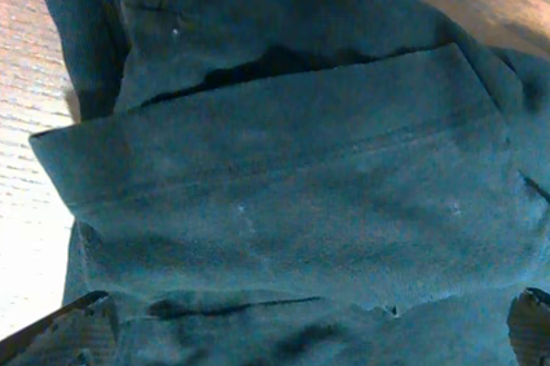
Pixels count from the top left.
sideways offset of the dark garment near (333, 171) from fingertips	7 millimetres to the right
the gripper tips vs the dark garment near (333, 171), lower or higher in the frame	lower
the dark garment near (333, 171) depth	149 millimetres
